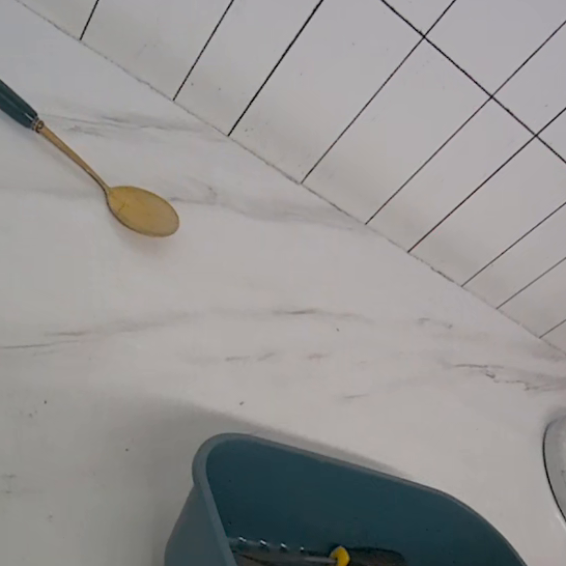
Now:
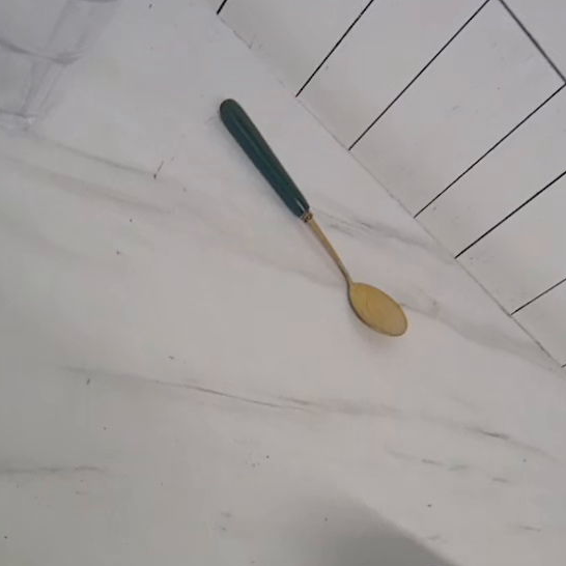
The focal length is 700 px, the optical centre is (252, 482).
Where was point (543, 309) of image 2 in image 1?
[331, 167]
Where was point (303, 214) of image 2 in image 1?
[32, 123]
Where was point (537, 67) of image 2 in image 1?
out of view
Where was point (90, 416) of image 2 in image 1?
out of view
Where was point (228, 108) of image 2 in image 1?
out of view
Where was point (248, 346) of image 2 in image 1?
out of view
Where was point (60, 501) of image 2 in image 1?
out of view
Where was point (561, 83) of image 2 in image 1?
out of view
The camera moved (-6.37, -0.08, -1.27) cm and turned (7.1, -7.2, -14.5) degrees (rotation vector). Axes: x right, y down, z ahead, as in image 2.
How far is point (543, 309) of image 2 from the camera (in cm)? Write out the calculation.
Match in image 1: (331, 167)
Lens distortion: small, but non-square pixels can throw off triangulation
Depth by eye ≈ 62.9 cm
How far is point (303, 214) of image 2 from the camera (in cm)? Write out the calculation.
Match in image 1: (32, 123)
Lens distortion: small, but non-square pixels can throw off triangulation
Depth by eye ≈ 47.9 cm
